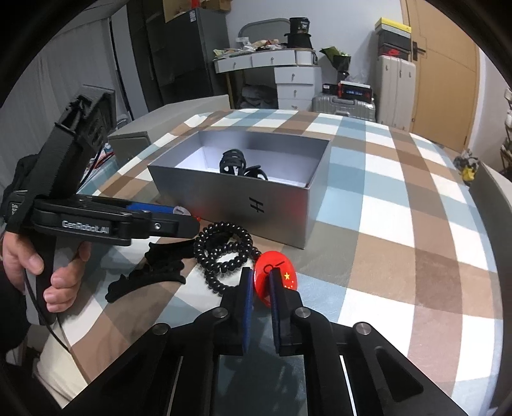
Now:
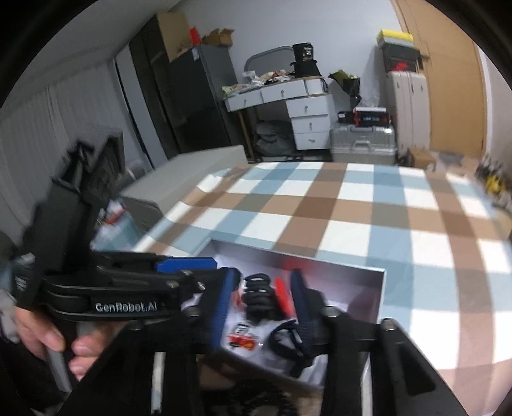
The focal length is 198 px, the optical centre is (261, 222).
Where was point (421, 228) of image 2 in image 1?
[375, 153]
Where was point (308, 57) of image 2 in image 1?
[303, 30]
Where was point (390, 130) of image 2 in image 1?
[372, 106]
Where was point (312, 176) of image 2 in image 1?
[287, 117]
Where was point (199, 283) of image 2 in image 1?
moved
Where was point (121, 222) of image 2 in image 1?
[105, 165]
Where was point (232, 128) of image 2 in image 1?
[218, 89]
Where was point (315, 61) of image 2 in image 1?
[309, 35]
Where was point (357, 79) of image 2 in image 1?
[348, 57]
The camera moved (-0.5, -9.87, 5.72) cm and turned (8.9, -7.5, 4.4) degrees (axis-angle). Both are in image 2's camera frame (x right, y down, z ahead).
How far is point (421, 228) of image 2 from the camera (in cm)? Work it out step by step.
In image 1: (375, 153)
Lens distortion: too large to triangulate
Estimated depth ≈ 21.6 cm
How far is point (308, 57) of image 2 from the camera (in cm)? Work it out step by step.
In image 1: (303, 30)
Lens distortion: too large to triangulate
Estimated depth ≈ 110.0 cm
